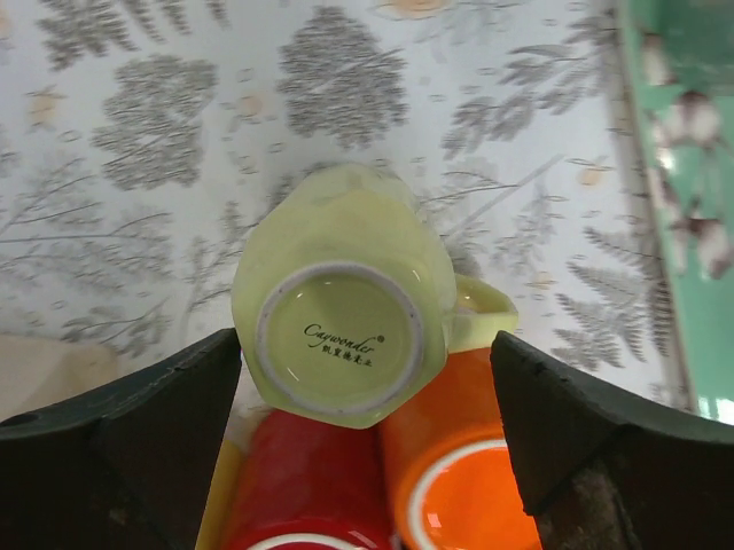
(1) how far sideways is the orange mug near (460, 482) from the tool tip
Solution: 1.5 in to the right
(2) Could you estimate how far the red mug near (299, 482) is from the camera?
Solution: 7.8 in
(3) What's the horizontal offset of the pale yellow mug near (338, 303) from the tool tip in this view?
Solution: 0.2 in to the left
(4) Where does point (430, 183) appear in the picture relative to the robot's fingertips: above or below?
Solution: above
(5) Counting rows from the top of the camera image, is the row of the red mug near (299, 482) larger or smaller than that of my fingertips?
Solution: larger
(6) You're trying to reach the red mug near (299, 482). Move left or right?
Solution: left
